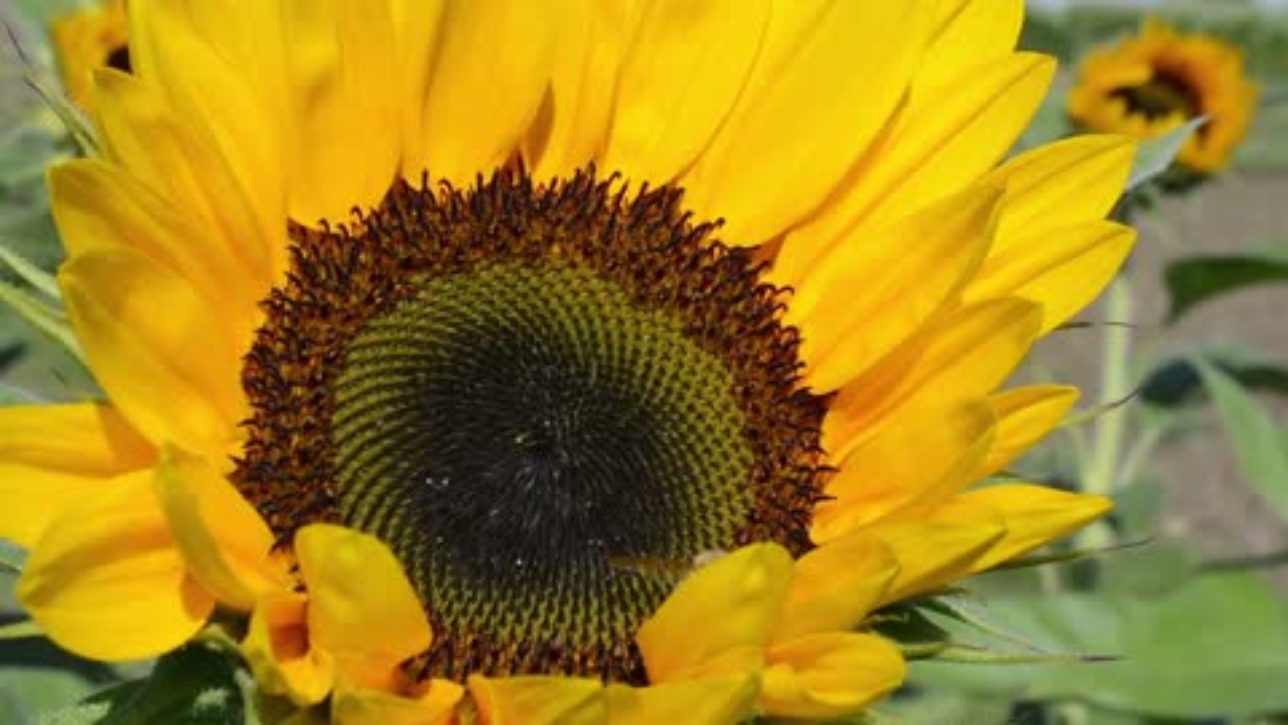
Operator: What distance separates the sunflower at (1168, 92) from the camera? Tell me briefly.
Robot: From the viewpoint of this photo, the sunflower at (1168, 92) is 2.60 m away.
